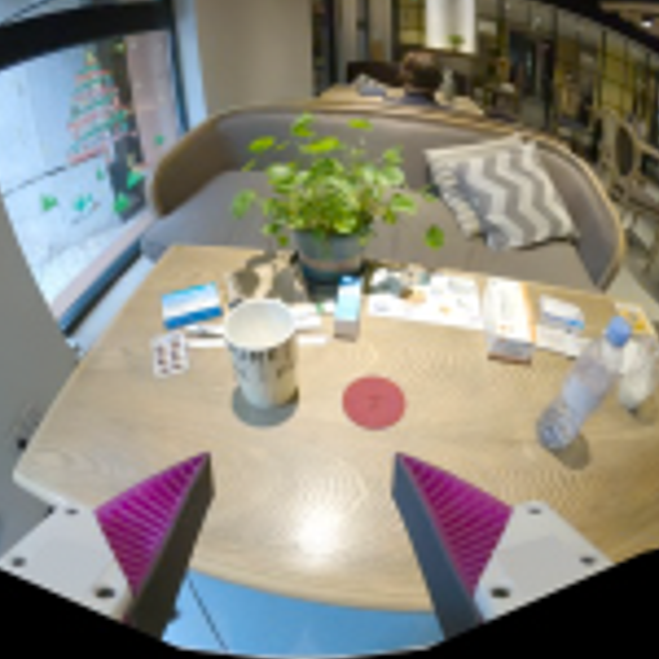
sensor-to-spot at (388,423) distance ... 19.9 inches.
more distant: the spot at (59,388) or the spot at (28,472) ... The spot at (59,388).
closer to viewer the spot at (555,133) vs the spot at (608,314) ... The spot at (608,314).
